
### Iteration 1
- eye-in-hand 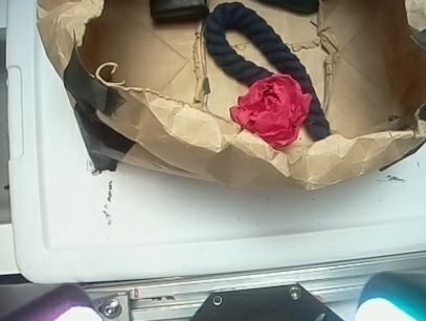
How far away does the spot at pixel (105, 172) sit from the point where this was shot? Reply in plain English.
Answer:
27.7 cm.
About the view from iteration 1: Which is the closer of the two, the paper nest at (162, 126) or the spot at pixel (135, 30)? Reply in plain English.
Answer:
It's the paper nest at (162, 126).

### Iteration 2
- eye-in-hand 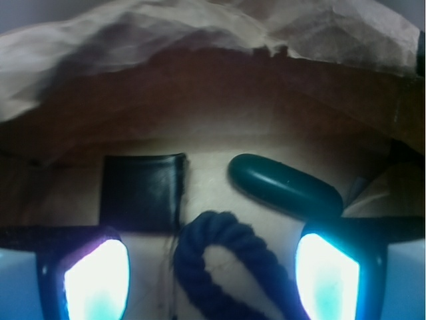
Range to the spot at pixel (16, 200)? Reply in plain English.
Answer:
Depth: 13.3 cm.
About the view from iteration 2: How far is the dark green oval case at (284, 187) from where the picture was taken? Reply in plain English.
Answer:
That's 12.7 cm.
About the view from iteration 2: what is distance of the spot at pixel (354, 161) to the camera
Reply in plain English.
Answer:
It's roughly 13.9 cm from the lens.
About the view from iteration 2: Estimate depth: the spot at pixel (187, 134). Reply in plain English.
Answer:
Estimated at 14.6 cm.
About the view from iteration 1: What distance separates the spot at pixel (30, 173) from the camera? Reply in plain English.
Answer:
About 27.7 cm from the camera.
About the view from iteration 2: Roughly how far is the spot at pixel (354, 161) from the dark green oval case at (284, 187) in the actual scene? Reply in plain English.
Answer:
That's roughly 5.5 cm.
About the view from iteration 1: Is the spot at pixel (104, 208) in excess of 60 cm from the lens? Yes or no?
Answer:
No.
